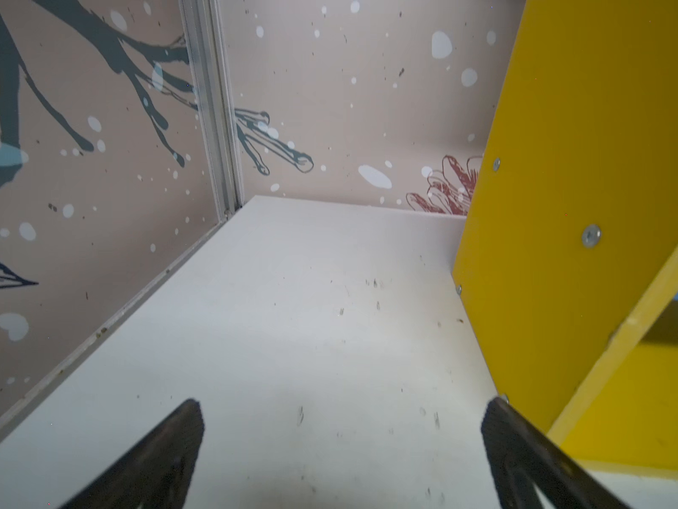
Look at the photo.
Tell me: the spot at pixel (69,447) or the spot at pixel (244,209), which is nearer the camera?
the spot at pixel (69,447)
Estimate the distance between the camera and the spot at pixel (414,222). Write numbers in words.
forty-eight centimetres
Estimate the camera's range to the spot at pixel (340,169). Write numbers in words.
fifty-one centimetres
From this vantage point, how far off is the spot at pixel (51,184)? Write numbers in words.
twenty-seven centimetres
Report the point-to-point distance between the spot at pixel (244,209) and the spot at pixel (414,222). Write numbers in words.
twenty-nine centimetres
